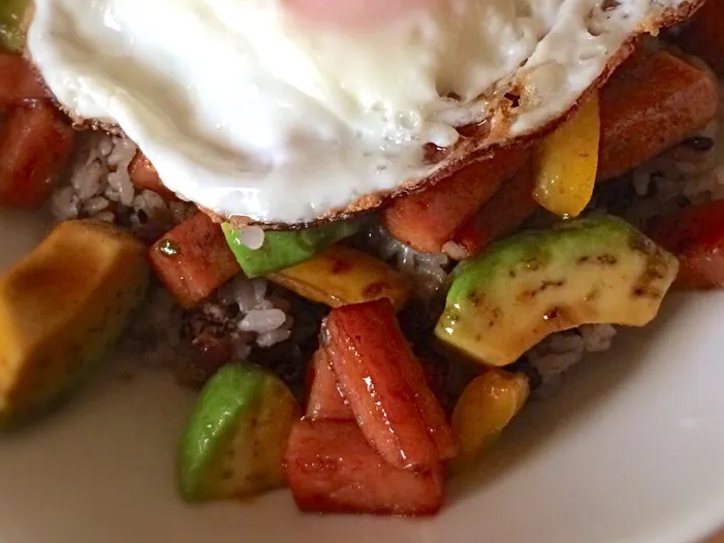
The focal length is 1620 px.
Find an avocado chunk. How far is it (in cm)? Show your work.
Position in the image: (553, 286)
Endpoints: (437, 323), (668, 253)
Size in pixels = sqrt((668 - 437)^2 + (323 - 253)^2) = 241 px
Real size: about 4.0 cm
Distance from the camera = focal length * real size / size in pixels = 1620 * 4.0 / 241 = 26.9 cm
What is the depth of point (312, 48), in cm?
26.7
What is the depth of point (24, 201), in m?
0.30
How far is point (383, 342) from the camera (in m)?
0.27
